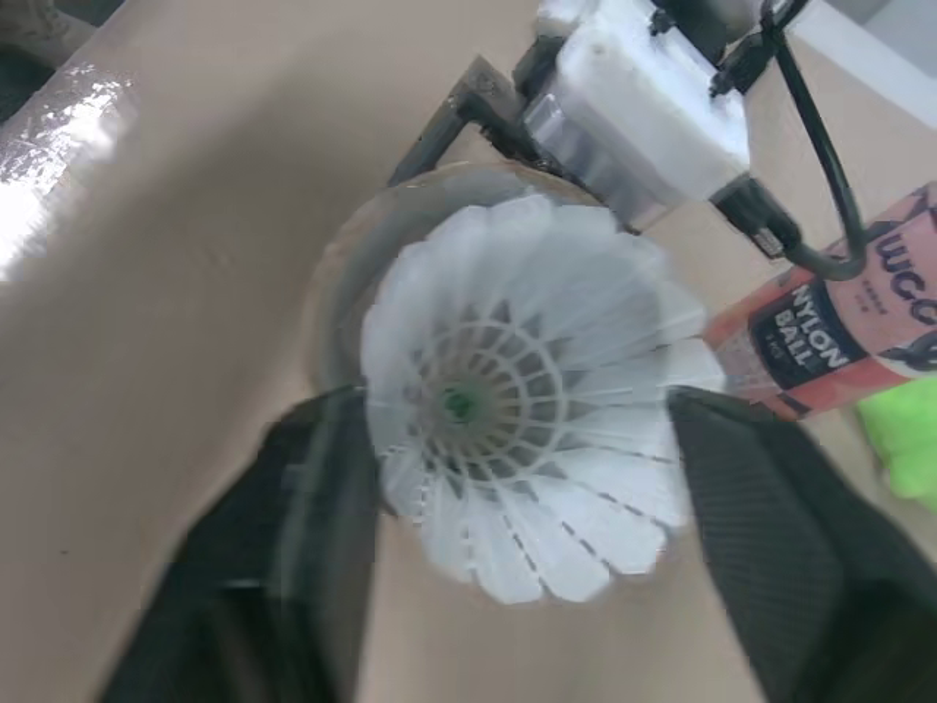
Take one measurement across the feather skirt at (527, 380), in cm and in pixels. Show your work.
Physical size ≈ 7.7 cm
Endpoints: (512, 603), (541, 193)
Apparent size = √((541 − 512)² + (603 − 193)²) = 411 px
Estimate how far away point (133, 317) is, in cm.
20.1
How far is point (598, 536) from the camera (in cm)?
11.1
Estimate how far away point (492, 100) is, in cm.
16.5
